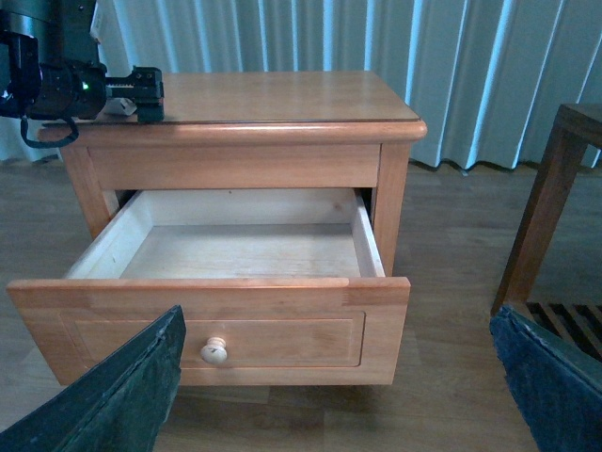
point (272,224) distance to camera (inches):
24.4
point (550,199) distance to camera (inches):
25.8
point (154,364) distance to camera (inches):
3.2
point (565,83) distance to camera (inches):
51.0
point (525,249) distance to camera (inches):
28.3
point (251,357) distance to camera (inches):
15.1
